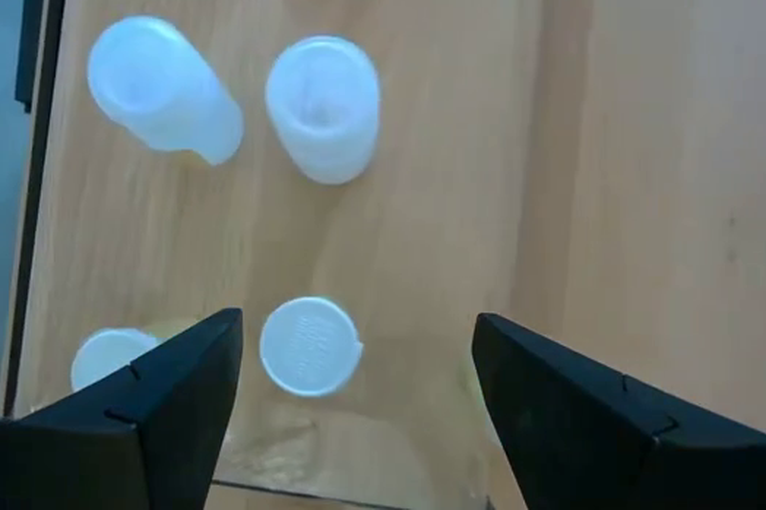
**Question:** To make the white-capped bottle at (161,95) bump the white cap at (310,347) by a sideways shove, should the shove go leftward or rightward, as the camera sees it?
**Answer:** rightward

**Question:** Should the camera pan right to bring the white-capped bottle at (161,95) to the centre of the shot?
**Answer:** no

